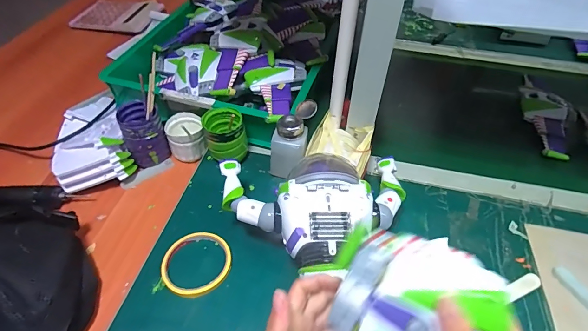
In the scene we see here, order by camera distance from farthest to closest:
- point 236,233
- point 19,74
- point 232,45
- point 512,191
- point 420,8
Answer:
point 19,74
point 232,45
point 512,191
point 236,233
point 420,8

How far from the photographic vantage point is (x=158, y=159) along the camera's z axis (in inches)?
22.85

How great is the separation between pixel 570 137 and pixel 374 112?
1.437 ft

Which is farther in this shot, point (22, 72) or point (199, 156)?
point (22, 72)

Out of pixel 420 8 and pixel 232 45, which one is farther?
pixel 232 45

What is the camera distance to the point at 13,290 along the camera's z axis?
0.387 metres

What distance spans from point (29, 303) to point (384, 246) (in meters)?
0.395

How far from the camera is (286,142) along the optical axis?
519mm

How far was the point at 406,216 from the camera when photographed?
52.6cm

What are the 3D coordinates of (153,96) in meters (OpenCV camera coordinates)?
(-0.221, -0.108, 0.549)

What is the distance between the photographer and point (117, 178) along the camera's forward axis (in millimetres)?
537

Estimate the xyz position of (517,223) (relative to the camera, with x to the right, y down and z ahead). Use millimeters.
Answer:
(341, 89, 531)

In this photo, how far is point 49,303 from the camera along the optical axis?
391 mm

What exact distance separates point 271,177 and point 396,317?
36.5cm

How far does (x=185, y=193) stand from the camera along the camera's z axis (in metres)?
0.543

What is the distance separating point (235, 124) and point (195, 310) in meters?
0.261

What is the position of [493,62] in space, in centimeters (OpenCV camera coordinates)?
(48.4, -25.0, 84.4)

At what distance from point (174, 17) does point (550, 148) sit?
0.801m

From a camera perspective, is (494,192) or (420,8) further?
(494,192)

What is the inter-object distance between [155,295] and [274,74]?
398mm

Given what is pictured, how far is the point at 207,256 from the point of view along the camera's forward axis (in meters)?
0.469

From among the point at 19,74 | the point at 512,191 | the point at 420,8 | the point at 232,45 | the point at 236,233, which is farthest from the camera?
the point at 19,74

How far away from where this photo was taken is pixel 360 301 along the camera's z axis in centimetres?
24.8
